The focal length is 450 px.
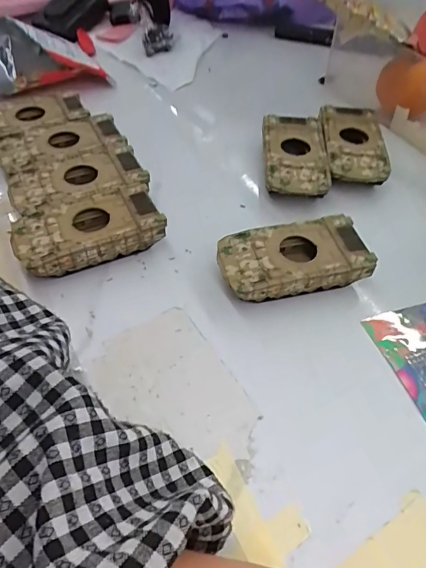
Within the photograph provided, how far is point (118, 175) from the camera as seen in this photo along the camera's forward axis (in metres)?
0.332

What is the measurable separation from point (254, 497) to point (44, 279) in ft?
0.618

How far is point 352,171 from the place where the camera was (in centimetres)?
35.6

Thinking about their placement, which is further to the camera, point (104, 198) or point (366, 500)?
point (104, 198)

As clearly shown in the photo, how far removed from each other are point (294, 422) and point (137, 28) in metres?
0.495

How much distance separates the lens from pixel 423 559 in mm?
204

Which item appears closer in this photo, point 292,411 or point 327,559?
point 327,559

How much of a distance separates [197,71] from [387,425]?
40.7 centimetres

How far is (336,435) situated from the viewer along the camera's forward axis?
237mm

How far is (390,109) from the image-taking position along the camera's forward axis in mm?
428

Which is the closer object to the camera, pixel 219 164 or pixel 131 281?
pixel 131 281

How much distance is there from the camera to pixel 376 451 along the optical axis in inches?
9.17

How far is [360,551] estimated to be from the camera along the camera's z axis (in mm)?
205

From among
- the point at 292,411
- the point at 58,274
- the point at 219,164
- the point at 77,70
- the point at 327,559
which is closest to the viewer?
the point at 327,559

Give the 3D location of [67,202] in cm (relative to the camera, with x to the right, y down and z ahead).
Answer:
(-10.2, -5.7, 31.5)

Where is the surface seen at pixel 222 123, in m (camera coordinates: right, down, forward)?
(0.013, -0.219, 0.613)

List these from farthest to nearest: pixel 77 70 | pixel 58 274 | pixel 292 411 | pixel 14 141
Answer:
pixel 77 70, pixel 14 141, pixel 58 274, pixel 292 411

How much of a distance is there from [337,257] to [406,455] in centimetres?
12.2

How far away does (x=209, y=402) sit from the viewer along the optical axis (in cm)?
24.9

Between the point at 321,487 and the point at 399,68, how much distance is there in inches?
14.80

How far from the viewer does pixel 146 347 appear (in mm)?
268

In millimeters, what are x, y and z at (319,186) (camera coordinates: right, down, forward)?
(81, -75, 342)

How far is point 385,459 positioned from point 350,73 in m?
0.409
